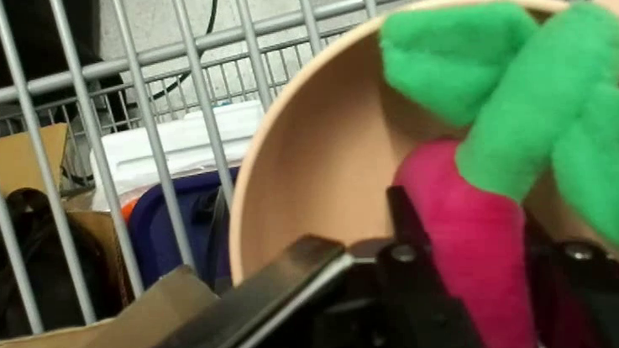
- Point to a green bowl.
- This photo doesn't show any green bowl.
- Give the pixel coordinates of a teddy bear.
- I can't tell, because I don't see any teddy bear.
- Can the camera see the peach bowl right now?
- Yes.
